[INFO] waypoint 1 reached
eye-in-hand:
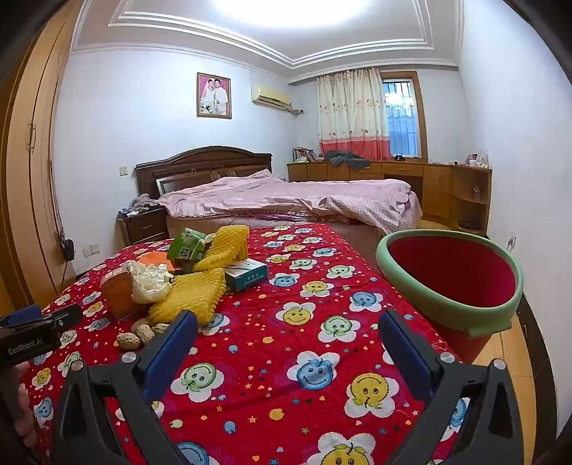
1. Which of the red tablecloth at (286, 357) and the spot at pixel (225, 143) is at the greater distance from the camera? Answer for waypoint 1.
The spot at pixel (225, 143)
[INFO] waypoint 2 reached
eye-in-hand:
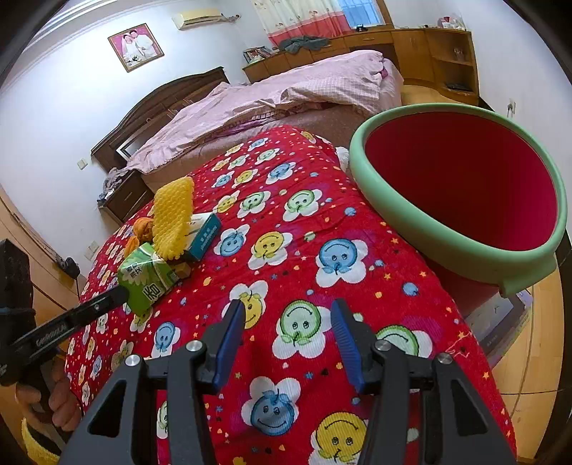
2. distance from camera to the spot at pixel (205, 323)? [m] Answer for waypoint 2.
0.15 m
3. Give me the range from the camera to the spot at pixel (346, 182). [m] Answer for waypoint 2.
0.19 m
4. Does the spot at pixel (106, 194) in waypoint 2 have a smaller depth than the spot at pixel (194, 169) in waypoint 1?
Yes
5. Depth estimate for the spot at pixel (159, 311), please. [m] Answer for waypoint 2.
0.18 m
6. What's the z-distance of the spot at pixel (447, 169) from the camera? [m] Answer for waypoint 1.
2.09 m
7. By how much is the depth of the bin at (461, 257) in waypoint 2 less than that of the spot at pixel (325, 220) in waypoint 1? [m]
0.87 m
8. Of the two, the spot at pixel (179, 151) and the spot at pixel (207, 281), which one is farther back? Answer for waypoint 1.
The spot at pixel (179, 151)
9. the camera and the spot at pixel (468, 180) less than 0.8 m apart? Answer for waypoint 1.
No
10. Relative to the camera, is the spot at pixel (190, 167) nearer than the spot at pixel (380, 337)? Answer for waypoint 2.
No
